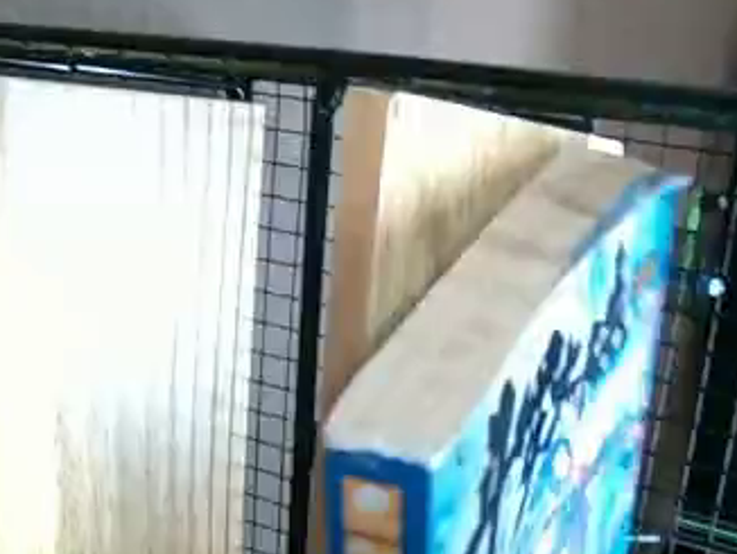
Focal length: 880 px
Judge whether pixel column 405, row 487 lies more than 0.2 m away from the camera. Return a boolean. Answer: false
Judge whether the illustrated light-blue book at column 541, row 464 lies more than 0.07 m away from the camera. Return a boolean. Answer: true
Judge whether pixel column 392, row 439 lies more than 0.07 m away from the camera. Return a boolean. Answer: true
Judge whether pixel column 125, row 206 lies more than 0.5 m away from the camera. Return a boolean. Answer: false
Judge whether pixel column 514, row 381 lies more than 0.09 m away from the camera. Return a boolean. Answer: true
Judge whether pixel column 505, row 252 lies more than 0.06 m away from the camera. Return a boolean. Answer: true
